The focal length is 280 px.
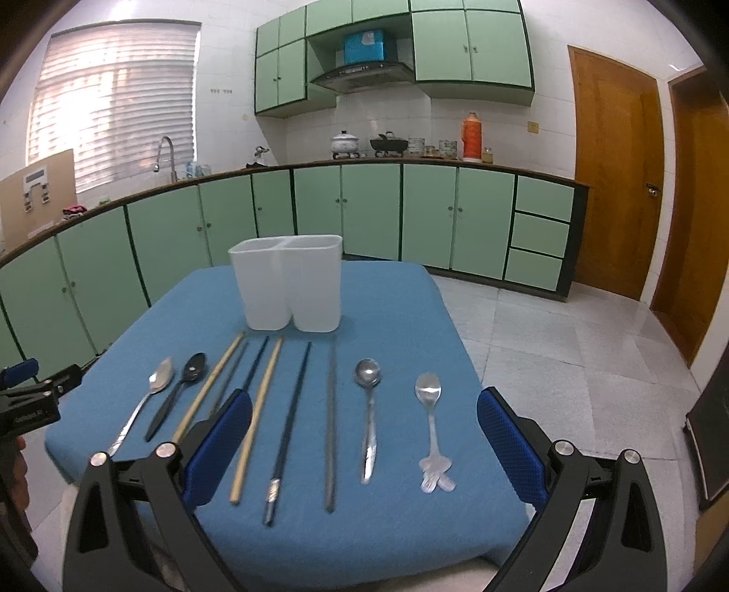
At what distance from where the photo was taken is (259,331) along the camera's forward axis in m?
0.386

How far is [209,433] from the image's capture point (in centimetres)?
7.3

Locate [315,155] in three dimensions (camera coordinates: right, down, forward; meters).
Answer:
(-0.483, -1.529, 2.429)

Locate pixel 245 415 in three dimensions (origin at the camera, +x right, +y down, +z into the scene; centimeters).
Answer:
(-4.7, 4.2, 9.9)

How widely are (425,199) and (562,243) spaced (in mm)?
917

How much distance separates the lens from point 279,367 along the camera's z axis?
317 mm

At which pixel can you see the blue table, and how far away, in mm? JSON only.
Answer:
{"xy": [401, 291], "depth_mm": 495}

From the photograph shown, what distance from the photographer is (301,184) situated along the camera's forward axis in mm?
2042

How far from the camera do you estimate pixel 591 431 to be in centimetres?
68.7

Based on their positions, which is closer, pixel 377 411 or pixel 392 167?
pixel 377 411

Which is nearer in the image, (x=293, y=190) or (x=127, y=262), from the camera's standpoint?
(x=127, y=262)

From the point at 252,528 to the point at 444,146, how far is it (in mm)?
1925

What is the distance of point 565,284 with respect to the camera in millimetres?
1443

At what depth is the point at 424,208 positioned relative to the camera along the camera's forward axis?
1698 millimetres

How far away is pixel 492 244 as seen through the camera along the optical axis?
5.219ft

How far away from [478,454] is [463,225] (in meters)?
1.648

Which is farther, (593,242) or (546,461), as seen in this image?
(593,242)

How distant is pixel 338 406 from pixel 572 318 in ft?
5.492
